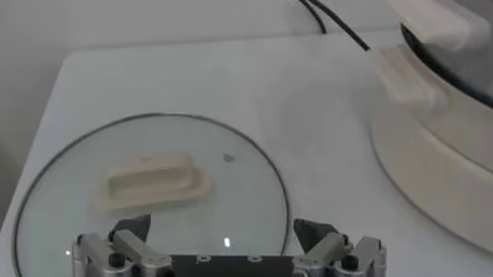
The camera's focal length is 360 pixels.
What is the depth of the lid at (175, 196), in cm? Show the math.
Real size: about 27.7 cm
Edge pixels: (14, 261), (268, 159)
Size in pixels = sqrt((268 - 14)^2 + (261 - 159)^2) = 274 px
Depth = focal length * real size / size in pixels = 360 * 27.7 / 274 = 36.4 cm
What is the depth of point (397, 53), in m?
0.33
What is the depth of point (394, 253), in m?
0.33
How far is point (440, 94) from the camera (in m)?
0.29
